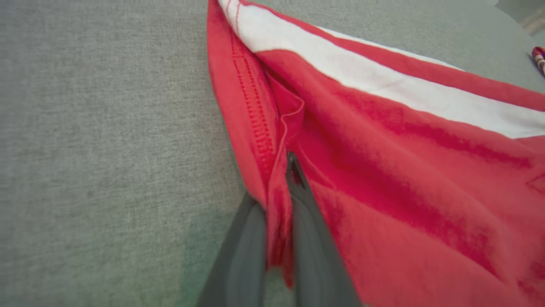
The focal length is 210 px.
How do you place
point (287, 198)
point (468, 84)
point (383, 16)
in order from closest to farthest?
point (287, 198) < point (468, 84) < point (383, 16)

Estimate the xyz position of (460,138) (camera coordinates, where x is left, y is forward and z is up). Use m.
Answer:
(-0.124, 0.133, 0.004)

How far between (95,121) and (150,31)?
6.1 centimetres

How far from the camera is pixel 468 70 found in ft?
0.64

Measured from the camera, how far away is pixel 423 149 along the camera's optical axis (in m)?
0.13

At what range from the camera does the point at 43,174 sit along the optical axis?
77 mm

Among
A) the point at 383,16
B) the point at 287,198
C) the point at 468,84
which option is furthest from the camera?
the point at 383,16

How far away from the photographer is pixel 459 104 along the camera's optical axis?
15.2 centimetres

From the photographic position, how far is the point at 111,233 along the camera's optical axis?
7.7 centimetres

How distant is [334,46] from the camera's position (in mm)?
130

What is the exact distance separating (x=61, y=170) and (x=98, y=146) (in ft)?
0.05

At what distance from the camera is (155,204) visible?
84 mm

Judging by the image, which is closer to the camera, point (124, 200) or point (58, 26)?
point (124, 200)

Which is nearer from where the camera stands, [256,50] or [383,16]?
[256,50]

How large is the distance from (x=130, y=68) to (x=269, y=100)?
7.3 cm

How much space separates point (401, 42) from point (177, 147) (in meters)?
0.20

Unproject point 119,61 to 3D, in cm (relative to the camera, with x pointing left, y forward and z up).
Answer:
(7.8, 10.3, 4.3)

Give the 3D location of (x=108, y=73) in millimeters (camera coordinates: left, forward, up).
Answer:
(81, 99, 36)

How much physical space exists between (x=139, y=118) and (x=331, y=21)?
0.15 metres

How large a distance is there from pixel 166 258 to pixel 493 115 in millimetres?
244

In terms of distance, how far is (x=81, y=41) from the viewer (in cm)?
10.2

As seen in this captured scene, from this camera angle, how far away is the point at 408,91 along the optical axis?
13.9 centimetres

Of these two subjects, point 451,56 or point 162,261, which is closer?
point 162,261
